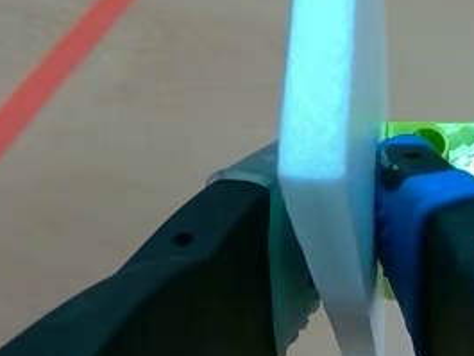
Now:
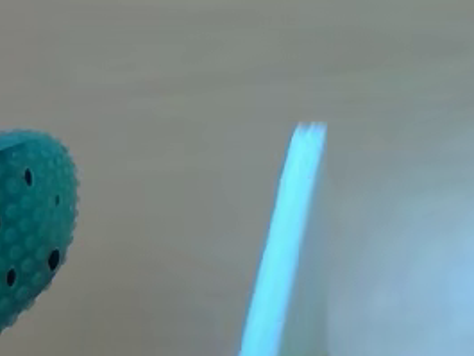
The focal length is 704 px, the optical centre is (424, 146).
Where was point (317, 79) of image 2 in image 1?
out of view
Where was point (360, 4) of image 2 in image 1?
out of view
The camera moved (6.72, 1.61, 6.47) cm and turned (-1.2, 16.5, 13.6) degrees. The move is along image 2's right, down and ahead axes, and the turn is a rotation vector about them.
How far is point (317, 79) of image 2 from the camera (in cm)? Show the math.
Match in image 1: out of view, so can't triangulate
Depth ≈ 26.0 cm
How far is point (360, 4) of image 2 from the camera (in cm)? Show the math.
Match in image 1: out of view, so can't triangulate
Depth ≈ 28.5 cm
